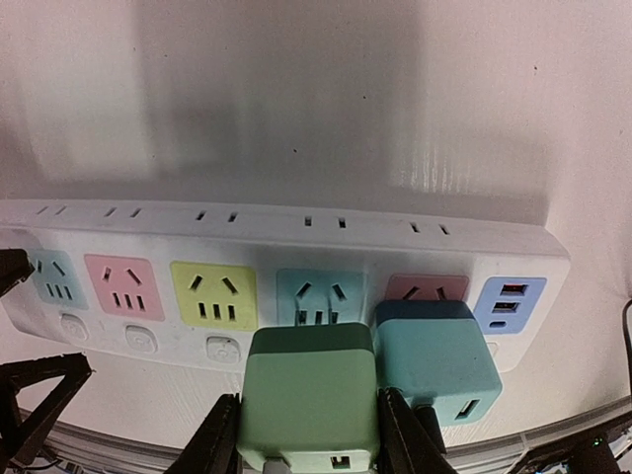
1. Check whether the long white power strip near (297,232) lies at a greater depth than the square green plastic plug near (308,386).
yes
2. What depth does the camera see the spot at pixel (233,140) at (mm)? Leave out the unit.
129
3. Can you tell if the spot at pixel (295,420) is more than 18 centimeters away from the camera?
no
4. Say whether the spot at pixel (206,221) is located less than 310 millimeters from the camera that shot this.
yes
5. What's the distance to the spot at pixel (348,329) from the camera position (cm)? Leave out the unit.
11
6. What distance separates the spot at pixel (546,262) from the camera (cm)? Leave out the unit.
12
